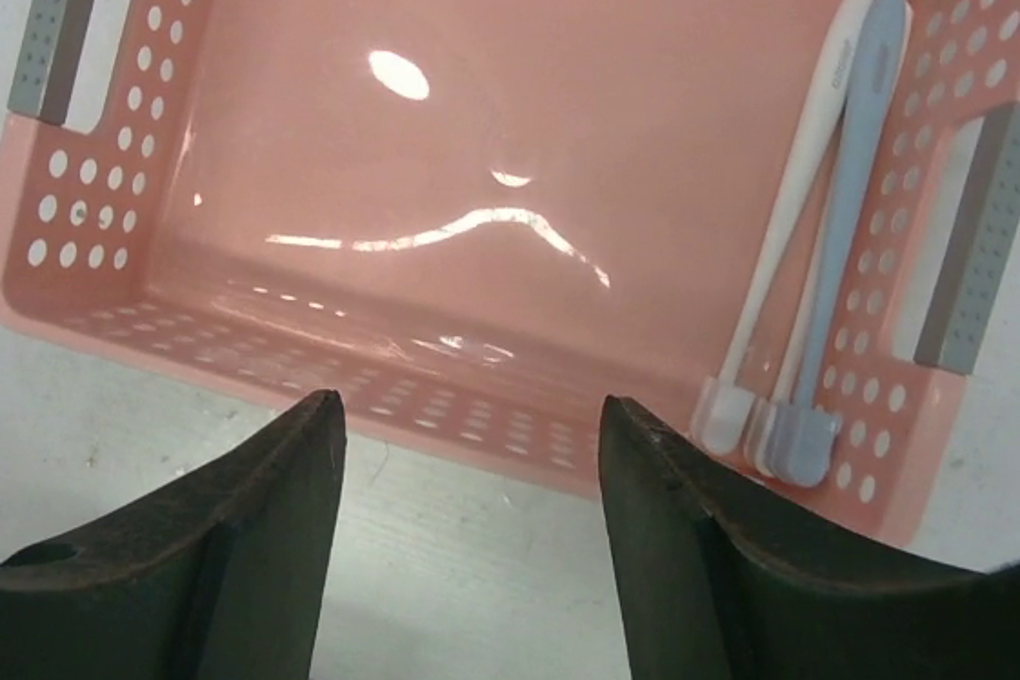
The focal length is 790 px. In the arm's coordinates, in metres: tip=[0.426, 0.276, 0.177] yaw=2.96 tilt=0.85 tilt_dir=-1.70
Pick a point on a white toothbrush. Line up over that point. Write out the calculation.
White toothbrush: at (724, 406)
Spot straight below the gripper: (499, 351)
Error right in the picture ≈ 0.084 m
Error up in the picture ≈ -0.019 m
Picture right, in the arm's axes = (cos(yaw), sin(yaw)) = (cos(2.96), sin(2.96)) = (-0.984, 0.181)
Picture up, in the arm's axes = (-sin(yaw), cos(yaw)) = (-0.181, -0.984)
Move = error right × picture right + error up × picture up = 0.084 × (-0.984, 0.181) + (-0.019) × (-0.181, -0.984) = (-0.079, 0.034) m
Target = tip + move = (0.426, 0.276) + (-0.079, 0.034) = (0.347, 0.310) m
Distance to move = √((-0.079)² + 0.034²) = 0.086 m
Lined up before moving (within 0.02 m)? 0.086 ≥ 0.02, so no
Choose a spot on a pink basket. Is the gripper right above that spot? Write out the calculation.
Pink basket: at (408, 197)
Spot straight below the gripper: (499, 351)
Error right in the picture ≈ -0.037 m
Error up in the picture ≈ 0.061 m
Picture right, in the arm's axes = (cos(yaw), sin(yaw)) = (cos(2.96), sin(2.96)) = (-0.984, 0.181)
Picture up, in the arm's axes = (-sin(yaw), cos(yaw)) = (-0.181, -0.984)
Move = error right × picture right + error up × picture up = -0.037 × (-0.984, 0.181) + 0.061 × (-0.181, -0.984) = (0.025, -0.067) m
Target = tip + move = (0.426, 0.276) + (0.025, -0.067) = (0.451, 0.209) m
Distance to move = √(0.025² + (-0.067)²) = 0.072 m
Lined up (within 0.02 m)? 0.072 ≥ 0.02, so no
